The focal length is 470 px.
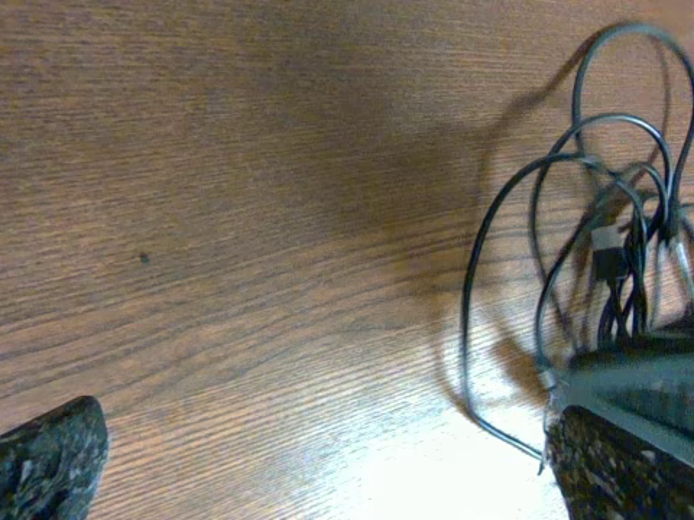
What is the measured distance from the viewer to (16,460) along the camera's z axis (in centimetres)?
6.7

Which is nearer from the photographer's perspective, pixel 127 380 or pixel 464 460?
pixel 127 380

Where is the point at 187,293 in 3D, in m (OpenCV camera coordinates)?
(-0.054, 0.011, 0.156)

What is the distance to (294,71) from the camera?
0.175m

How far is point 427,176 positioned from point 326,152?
49 mm

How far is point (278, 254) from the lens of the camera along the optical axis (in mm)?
172

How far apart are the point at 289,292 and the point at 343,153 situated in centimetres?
5.8

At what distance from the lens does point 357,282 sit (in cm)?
18.8

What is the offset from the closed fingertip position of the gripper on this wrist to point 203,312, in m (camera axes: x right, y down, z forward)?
(-0.046, -0.016, 0.064)

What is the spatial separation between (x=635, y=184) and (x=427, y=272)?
163 millimetres

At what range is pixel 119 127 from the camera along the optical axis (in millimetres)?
146

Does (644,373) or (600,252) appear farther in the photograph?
(600,252)

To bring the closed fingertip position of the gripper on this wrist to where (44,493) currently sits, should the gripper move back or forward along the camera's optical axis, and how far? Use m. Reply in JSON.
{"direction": "back", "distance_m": 0.020}

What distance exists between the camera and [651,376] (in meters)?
0.156

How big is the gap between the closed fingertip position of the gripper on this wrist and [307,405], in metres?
0.085

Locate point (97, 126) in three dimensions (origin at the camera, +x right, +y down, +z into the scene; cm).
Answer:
(-7.7, -4.1, 14.3)

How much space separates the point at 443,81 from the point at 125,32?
0.129 metres

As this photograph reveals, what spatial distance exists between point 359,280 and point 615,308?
15.9 centimetres

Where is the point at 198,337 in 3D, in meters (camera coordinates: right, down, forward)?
(-0.050, 0.026, 0.158)

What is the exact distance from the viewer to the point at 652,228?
28.2 centimetres

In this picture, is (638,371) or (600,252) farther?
(600,252)

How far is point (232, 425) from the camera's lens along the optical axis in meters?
0.163

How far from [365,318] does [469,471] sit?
93 mm

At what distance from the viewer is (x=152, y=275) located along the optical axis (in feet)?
0.495

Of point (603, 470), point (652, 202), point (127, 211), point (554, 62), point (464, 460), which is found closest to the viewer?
point (603, 470)

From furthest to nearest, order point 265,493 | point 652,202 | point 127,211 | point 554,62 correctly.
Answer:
point 652,202 → point 554,62 → point 265,493 → point 127,211

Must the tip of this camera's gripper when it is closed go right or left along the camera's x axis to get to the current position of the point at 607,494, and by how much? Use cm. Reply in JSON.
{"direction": "right", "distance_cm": 4.8}
